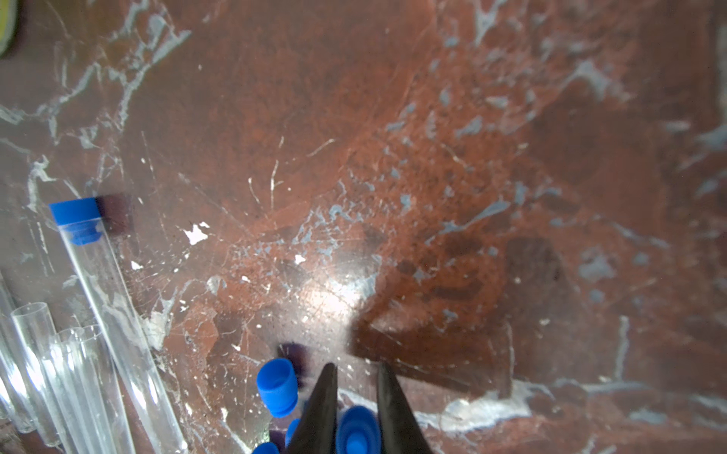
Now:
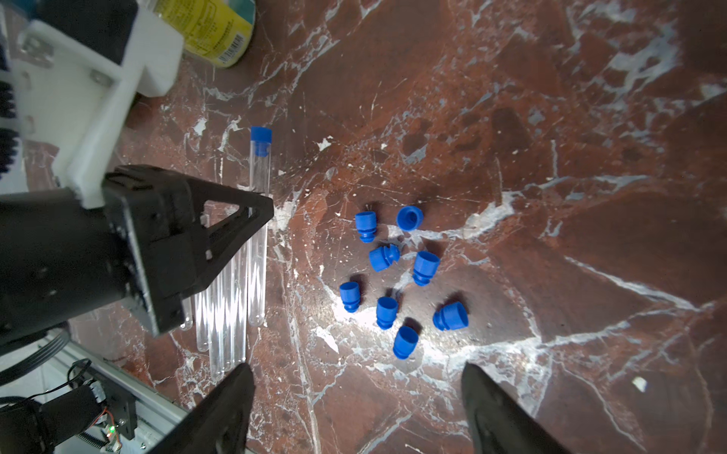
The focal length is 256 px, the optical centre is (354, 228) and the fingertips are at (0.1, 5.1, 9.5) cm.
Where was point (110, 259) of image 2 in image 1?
out of view
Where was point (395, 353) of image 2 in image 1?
out of view
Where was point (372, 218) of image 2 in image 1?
[287, 386]
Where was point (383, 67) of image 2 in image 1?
[285, 108]
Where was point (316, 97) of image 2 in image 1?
[166, 146]
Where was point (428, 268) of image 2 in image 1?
out of view
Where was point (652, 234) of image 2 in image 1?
out of view
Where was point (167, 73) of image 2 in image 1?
out of view
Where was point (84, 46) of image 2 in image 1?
out of view
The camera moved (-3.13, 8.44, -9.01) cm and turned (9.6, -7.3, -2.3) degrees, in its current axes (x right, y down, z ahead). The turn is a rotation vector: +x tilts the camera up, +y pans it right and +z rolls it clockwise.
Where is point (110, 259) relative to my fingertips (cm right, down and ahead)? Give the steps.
Same point in image 1: out of view, so can't triangulate
Depth ~ 11.7 cm
Right of the camera = (x - centre x) * depth / focal length = (110 - 354) * 11.7 / 256 = -11.2 cm
Down from the camera = (y - centre y) * depth / focal length = (259 - 228) * 11.7 / 256 = 1.4 cm
From the fingertips = (right, down, depth) - fingertips = (-11.2, 1.4, 11.7) - (0.1, 5.1, 9.5) = (-11.3, -3.7, 2.2) cm
Would the fingertips close on that exact spot? no
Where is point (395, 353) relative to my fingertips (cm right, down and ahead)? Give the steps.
Same point in image 1: out of view, so can't triangulate
Depth ~ 19.0 cm
Right of the camera ~ 3.0 cm
Down from the camera ~ 8.7 cm
From the fingertips = (right, down, depth) - fingertips = (3.0, 8.7, 19.0) - (0.1, 5.1, 9.5) = (2.9, 3.6, 9.5) cm
Would the fingertips close on that exact spot? no
